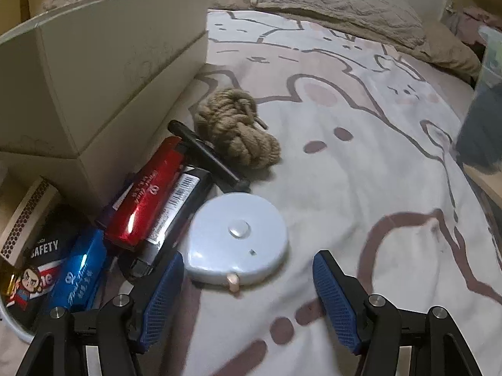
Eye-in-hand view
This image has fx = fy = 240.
Depth estimate for the white round disc @ x=237, y=234, please. Report lengths in centimeters.
Answer: 11.7 centimetres
Measured side to side, is the white round disc @ x=237, y=234 larger than 3 centimetres? True or false?
Answer: true
